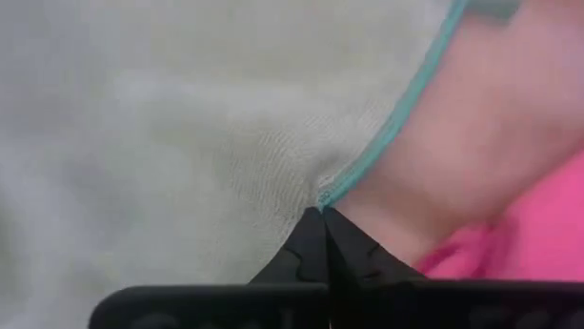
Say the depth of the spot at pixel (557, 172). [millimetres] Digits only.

132

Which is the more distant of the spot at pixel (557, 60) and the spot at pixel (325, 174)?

spot at pixel (557, 60)

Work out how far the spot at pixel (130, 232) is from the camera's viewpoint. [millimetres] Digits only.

138

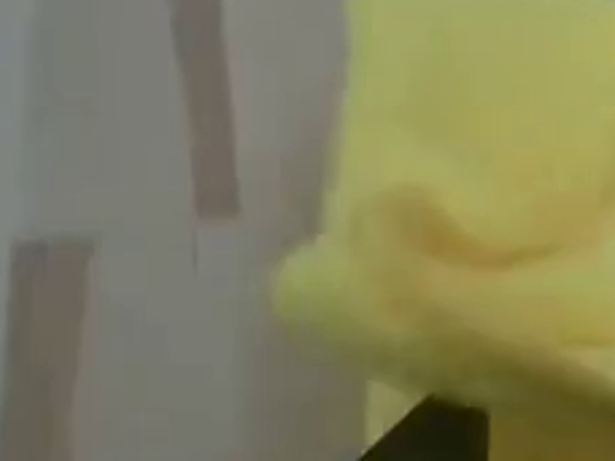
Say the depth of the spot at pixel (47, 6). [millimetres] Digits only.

225

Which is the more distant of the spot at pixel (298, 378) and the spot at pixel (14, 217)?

spot at pixel (14, 217)

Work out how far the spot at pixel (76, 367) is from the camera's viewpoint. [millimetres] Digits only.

167

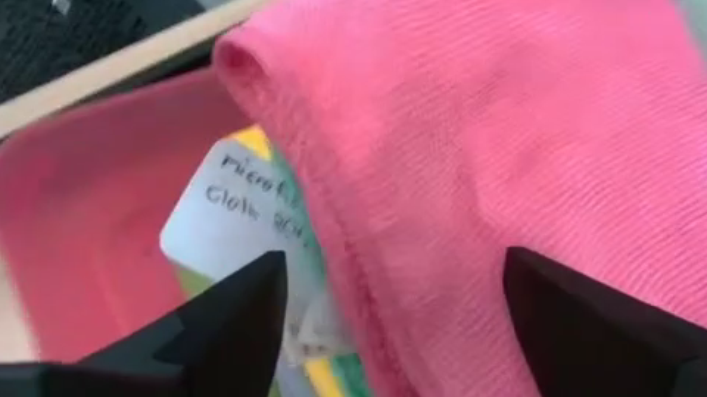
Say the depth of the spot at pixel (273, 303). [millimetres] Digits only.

92

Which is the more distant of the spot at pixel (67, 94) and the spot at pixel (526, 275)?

spot at pixel (67, 94)

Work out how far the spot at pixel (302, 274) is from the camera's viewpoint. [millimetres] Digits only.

109

